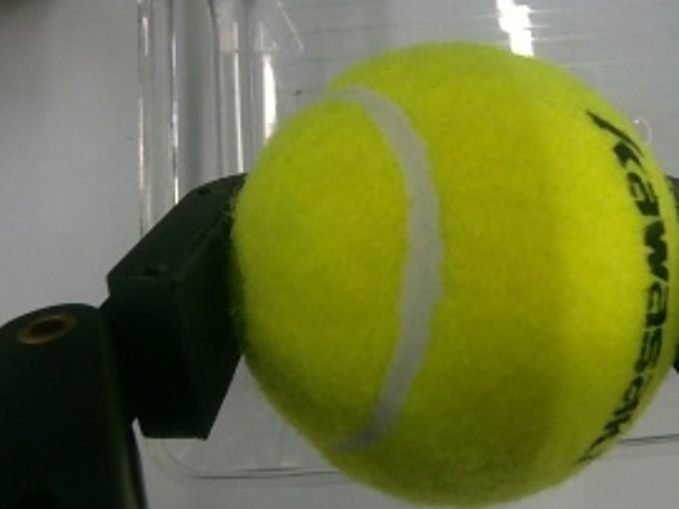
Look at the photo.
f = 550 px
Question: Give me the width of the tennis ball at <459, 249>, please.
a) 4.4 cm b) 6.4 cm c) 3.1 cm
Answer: b) 6.4 cm

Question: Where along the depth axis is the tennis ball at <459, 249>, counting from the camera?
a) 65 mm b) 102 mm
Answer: a) 65 mm

